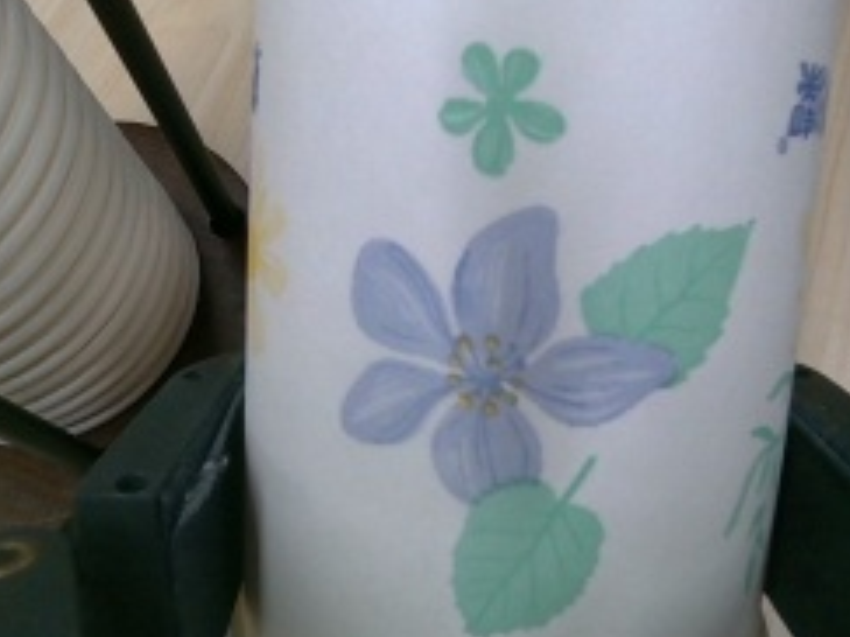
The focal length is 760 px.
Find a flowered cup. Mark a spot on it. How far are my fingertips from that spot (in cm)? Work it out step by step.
Where the fingertips would meet: at (481, 404), depth ≈ 11.4 cm
Flowered cup: at (543, 99), depth ≈ 4.9 cm
Ahead = object depth − fingertip depth = 4.9 − 11.4 = -6.5 cm
Right of the fingertips ≈ -0.1 cm
Down from the fingertips ≈ -2.4 cm
Straight-line distance = √(ahead² + right² + down²) = √((-6.5)² + (-0.1)² + (-2.4)²) = 6.9 cm
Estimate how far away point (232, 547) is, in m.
0.07
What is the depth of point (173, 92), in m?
0.14
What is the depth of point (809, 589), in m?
0.07
